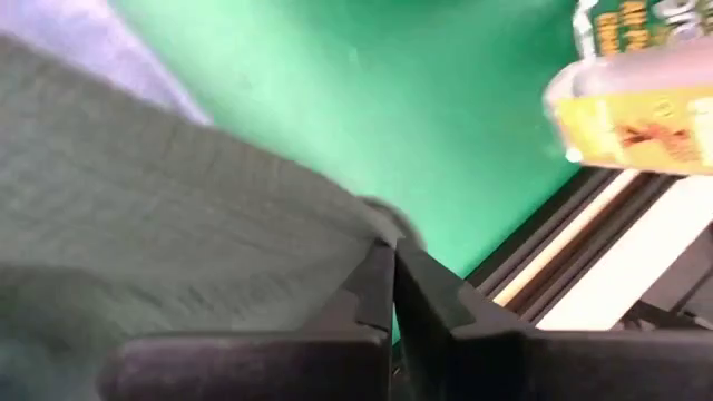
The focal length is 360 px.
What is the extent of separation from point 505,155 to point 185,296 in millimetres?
246

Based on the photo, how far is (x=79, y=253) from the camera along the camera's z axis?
190mm

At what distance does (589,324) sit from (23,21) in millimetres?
477

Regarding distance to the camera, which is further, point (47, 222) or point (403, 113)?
point (403, 113)

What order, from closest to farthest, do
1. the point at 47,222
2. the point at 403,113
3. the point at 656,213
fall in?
the point at 47,222, the point at 403,113, the point at 656,213

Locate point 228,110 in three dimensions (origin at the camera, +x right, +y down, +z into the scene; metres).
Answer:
(-0.073, -0.051, 0.207)

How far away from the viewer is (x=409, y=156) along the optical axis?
0.832 ft

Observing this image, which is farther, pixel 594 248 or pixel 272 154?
pixel 594 248

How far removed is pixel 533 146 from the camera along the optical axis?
291mm

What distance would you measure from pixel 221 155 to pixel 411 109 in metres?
0.128

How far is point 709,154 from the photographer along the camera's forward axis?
0.209 m

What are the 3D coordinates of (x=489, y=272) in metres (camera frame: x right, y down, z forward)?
(0.105, 0.056, 0.283)

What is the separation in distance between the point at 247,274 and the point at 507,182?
0.208 meters

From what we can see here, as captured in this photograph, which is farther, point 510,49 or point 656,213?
point 656,213

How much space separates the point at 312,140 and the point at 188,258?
0.333ft

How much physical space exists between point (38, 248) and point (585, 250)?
389mm

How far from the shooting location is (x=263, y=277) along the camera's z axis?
0.724 feet

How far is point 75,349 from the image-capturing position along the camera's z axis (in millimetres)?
192

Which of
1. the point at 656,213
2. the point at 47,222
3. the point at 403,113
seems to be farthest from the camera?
the point at 656,213

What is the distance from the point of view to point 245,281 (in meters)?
0.219

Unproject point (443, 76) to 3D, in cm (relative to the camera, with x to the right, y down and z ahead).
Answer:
(6.2, -8.7, 25.2)

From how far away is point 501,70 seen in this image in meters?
0.268

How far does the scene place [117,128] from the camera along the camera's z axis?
18.4 cm
